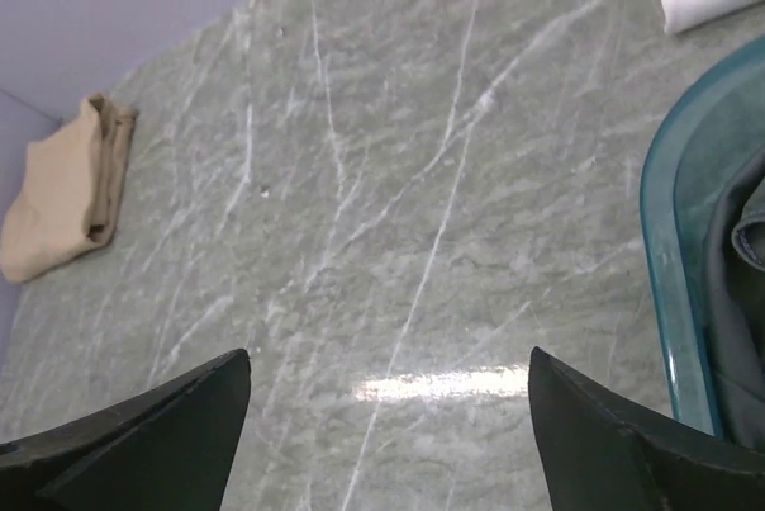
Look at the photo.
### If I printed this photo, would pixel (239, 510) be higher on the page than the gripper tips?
No

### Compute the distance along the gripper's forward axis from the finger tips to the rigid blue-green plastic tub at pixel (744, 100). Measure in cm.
13.0 centimeters

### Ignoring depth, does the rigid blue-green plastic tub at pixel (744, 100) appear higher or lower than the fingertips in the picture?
Higher

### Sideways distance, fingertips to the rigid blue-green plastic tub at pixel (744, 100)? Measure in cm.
Right: 15.6 centimeters

